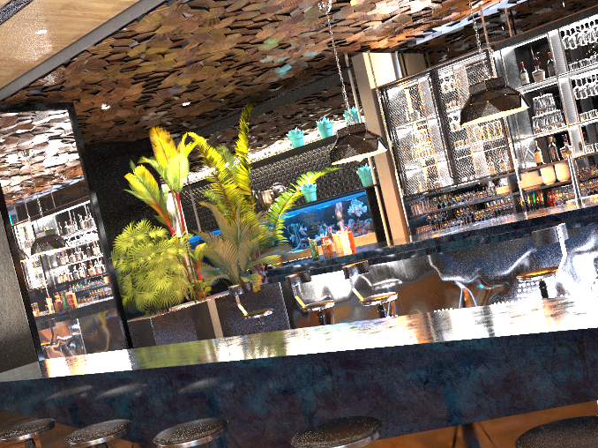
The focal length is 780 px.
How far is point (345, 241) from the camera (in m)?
7.737
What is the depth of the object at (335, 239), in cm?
811.6
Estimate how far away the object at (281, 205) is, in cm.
1211.0
